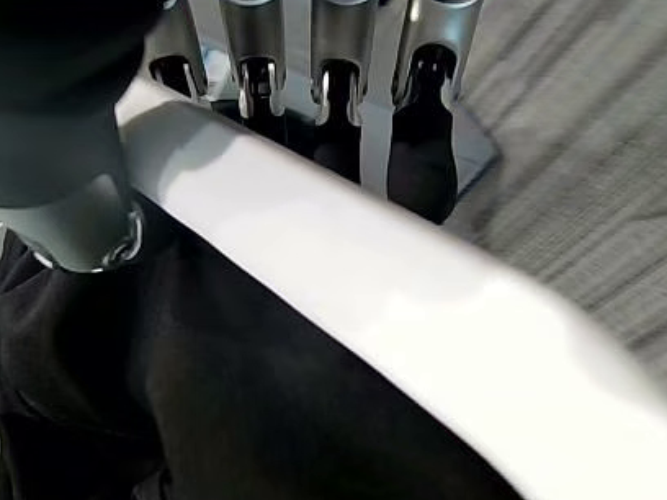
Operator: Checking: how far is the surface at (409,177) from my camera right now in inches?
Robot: 4.5
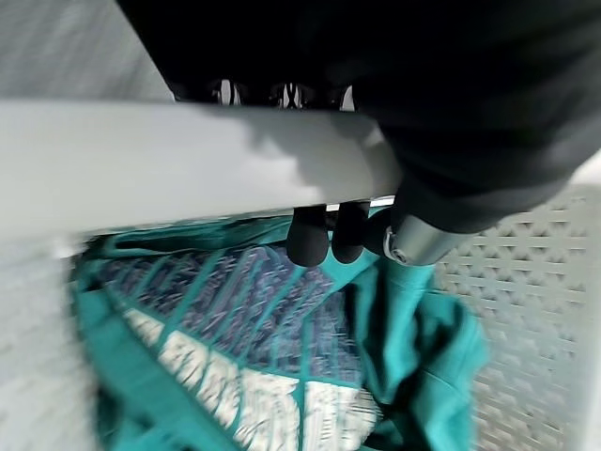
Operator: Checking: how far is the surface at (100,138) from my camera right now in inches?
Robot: 1.7
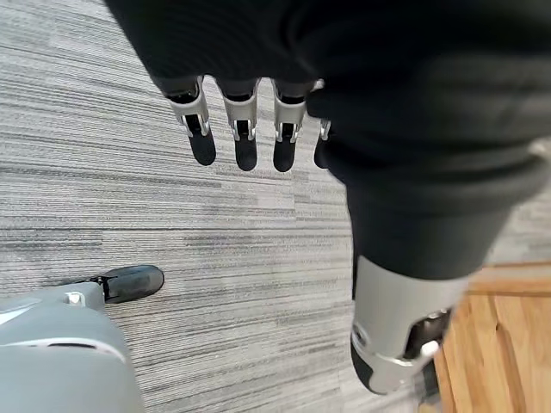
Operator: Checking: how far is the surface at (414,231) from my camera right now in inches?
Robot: 2.5
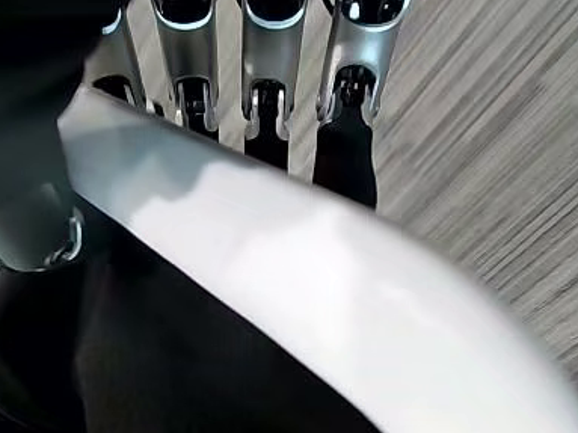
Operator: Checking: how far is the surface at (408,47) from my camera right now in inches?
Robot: 23.9
